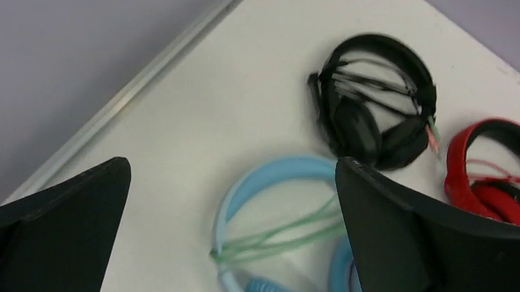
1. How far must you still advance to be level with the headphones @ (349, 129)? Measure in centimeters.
~16.9 centimeters
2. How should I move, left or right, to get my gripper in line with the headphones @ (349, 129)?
right
